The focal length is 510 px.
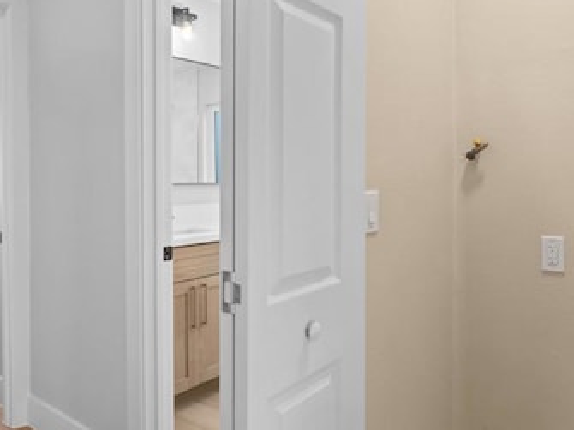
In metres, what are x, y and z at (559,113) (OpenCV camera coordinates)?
(0.96, -0.36, 1.65)

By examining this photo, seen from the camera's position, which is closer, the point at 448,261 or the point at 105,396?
the point at 448,261

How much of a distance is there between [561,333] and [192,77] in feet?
9.13

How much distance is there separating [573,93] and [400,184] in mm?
700

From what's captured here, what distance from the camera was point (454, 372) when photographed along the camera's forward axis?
6.43ft

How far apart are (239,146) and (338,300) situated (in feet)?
1.54

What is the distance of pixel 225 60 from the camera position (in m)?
1.01

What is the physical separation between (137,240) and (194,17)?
1753 millimetres

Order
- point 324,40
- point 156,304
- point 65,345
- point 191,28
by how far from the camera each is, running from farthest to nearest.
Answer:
1. point 191,28
2. point 65,345
3. point 156,304
4. point 324,40

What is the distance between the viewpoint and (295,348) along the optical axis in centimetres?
111

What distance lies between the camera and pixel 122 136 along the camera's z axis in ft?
7.03

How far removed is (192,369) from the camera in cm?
288

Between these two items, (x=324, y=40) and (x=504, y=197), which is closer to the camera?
(x=324, y=40)

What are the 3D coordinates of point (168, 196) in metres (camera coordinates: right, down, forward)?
(-0.46, -0.08, 2.14)

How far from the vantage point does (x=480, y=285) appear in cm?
190

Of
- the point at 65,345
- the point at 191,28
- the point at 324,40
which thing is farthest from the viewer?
the point at 191,28

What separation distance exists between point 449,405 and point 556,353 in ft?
1.49

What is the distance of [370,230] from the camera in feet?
4.94

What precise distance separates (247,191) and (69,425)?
2.05 metres

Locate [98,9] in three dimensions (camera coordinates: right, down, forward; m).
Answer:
(-0.77, -0.87, 2.23)

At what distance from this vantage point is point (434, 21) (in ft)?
5.74

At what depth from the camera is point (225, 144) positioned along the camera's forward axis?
3.34 ft

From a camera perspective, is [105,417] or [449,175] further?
[105,417]
